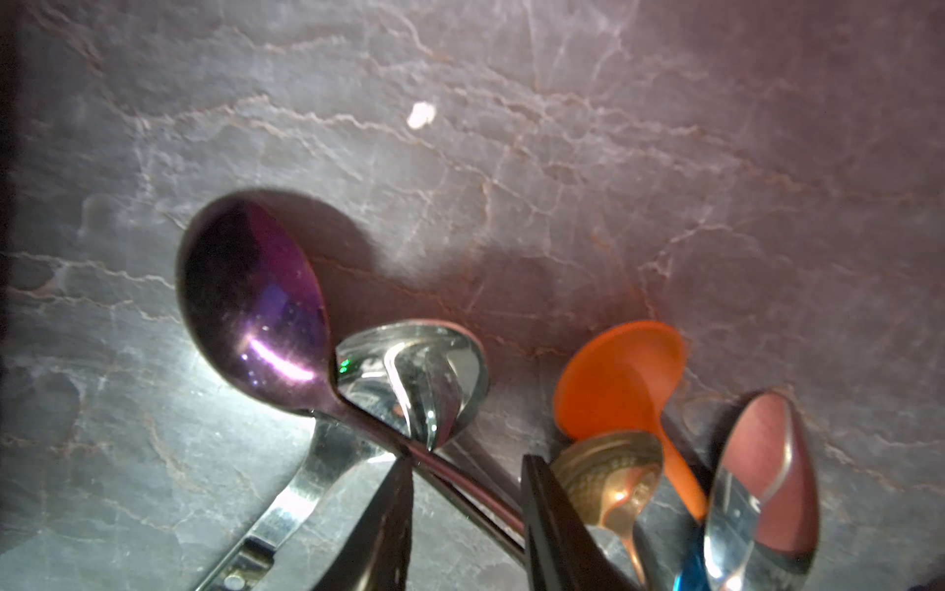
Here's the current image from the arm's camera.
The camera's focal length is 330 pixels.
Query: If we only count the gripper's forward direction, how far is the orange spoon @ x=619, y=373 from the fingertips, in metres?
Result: 0.017 m.
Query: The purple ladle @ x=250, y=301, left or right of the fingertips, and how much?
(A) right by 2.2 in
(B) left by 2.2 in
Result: B
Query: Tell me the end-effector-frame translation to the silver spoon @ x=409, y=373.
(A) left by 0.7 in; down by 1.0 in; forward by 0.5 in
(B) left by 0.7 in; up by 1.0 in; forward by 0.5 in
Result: B
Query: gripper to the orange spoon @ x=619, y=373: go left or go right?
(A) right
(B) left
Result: A
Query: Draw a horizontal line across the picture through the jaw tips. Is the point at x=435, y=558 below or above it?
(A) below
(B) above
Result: A
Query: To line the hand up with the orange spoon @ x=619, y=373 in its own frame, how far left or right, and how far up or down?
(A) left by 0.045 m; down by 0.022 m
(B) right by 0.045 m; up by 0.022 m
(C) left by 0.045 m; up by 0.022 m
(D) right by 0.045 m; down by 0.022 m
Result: B
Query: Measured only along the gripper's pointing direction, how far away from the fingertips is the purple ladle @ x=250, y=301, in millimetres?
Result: 11 mm.
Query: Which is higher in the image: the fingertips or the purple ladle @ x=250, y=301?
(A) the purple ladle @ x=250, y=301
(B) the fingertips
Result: A
